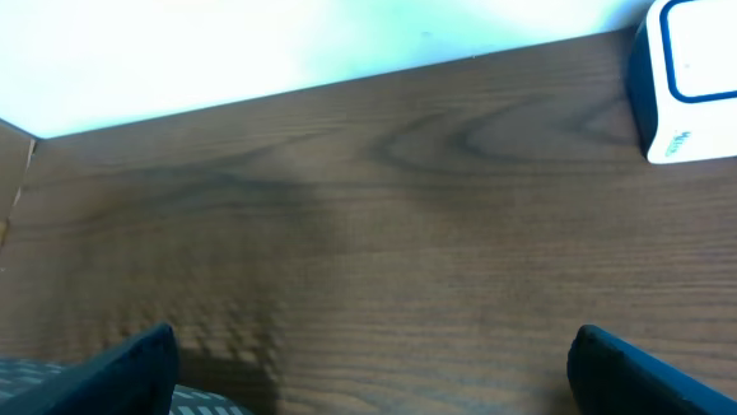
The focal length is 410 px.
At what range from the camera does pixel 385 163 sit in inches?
17.22

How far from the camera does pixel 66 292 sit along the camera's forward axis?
1.615 ft

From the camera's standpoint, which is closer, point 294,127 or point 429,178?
point 429,178

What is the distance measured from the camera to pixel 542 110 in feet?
1.350

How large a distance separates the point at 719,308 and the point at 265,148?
1.486 feet

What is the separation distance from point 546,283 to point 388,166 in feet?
0.619

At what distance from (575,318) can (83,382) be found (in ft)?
1.167

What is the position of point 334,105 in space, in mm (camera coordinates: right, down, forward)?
(-40, -119, 480)

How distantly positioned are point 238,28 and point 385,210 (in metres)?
0.237

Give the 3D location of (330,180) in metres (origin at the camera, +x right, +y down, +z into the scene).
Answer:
(-0.041, -0.030, 0.448)

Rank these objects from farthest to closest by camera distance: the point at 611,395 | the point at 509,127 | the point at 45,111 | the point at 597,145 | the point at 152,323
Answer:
the point at 45,111, the point at 152,323, the point at 509,127, the point at 597,145, the point at 611,395

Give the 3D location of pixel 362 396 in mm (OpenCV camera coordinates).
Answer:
(-6, 166, 365)

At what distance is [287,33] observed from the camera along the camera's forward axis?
42.1 cm

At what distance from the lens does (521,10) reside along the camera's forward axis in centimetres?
39.8

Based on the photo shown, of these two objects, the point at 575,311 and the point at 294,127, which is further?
the point at 294,127

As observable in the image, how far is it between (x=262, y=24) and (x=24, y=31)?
245 millimetres

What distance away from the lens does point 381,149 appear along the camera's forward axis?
1.459 feet

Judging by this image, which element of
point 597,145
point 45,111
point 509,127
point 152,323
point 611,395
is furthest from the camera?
point 45,111

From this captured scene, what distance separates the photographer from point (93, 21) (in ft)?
1.323

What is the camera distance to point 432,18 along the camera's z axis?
0.406m

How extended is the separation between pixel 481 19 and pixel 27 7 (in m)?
0.438

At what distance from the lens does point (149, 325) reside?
0.446 m

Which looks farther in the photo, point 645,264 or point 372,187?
point 372,187
